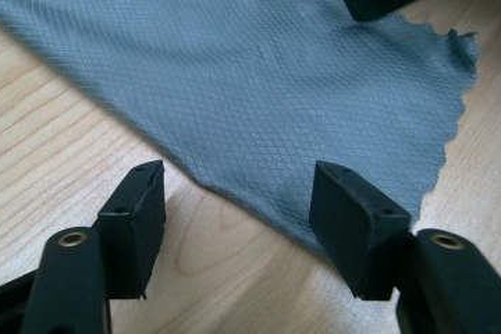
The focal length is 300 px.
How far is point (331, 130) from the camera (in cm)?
12.4
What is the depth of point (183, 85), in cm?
13.1
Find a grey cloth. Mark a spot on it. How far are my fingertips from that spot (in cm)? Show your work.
Where the fingertips would meet: at (234, 187), depth ≈ 11.4 cm
Grey cloth: at (265, 86), depth ≈ 13.2 cm
Ahead = object depth - fingertip depth = 13.2 - 11.4 = 1.8 cm
Right of the fingertips ≈ 1.5 cm
Down from the fingertips ≈ -4.3 cm
Distance = √(ahead² + right² + down²) = √(1.8² + 1.5² + (-4.3)²) = 4.9 cm
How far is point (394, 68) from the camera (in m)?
0.138
